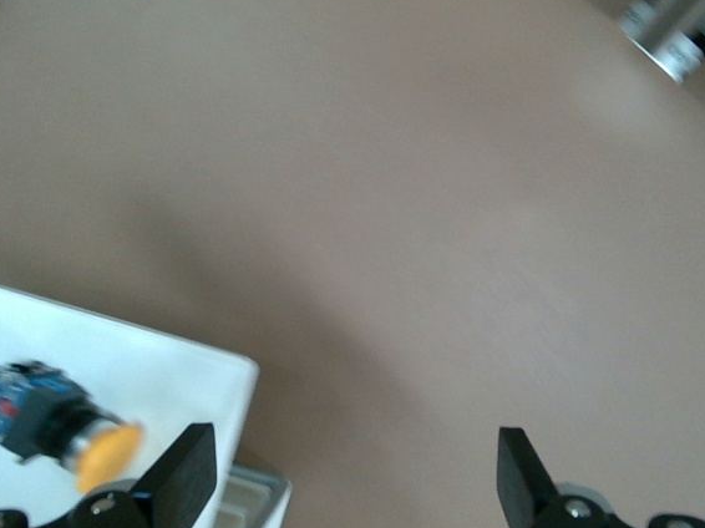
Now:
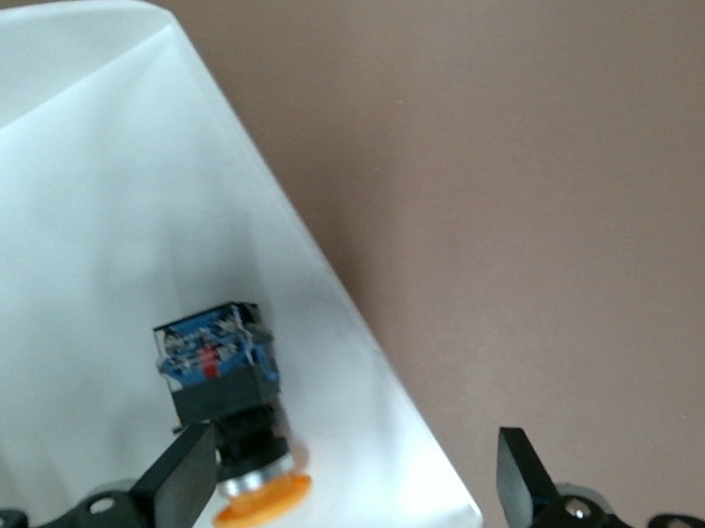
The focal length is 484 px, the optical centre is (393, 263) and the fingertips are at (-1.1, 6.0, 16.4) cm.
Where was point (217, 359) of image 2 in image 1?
[10, 402]
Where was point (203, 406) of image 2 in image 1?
[25, 435]
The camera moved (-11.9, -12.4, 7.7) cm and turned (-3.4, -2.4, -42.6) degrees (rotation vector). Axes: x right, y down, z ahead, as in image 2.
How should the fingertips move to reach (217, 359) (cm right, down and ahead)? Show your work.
In image 1: (10, 402)
Lens distortion: small
Corrected for the turn = (10, 402) rotated by (3.4, 2.4, 42.6) degrees = (56, 92)
Parallax in y = 92 - 359 = -267 px
Pixels from centre = 92 - 263 = -171 px
Depth = (focal length · move down - pixels from centre · move ahead) / parallax = (484 · (-12.4) - (-171) · 7.7) / (-267) = (-6001.6 - (-1316.7)) / (-267) = -4684.9 / (-267) = 17.5 cm
Right of the camera = (x - centre x) · depth / focal length = (217 - 393) · 17.5 / 484 = -6.4 cm
Down from the camera = (y - centre y) · depth / focal length = (359 - 263) · 17.5 / 484 = 3.5 cm
Offset = (right, down, depth) - fingertips = (-6.4, 3.5, 17.5) - (-1.1, 6.0, 16.4) = (-5.3, -2.5, 1.1) cm
Between the fingers? no
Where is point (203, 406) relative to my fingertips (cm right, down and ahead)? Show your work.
In image 1: (25, 435)
Lens distortion: small
Corrected for the turn = (25, 435) rotated by (3.4, 2.4, 42.6) degrees = (47, 126)
Parallax in y = 126 - 406 = -280 px
Pixels from centre = 126 - 263 = -137 px
Depth = (focal length · move down - pixels from centre · move ahead) / parallax = (484 · (-12.4) - (-137) · 7.7) / (-280) = (-6001.6 - (-1054.9)) / (-280) = -4946.7 / (-280) = 17.7 cm
Right of the camera = (x - centre x) · depth / focal length = (203 - 393) · 17.7 / 484 = -6.9 cm
Down from the camera = (y - centre y) · depth / focal length = (406 - 263) · 17.7 / 484 = 5.2 cm
Offset = (right, down, depth) - fingertips = (-6.9, 5.2, 17.7) - (-1.1, 6.0, 16.4) = (-5.8, -0.8, 1.3) cm
Between the fingers? no
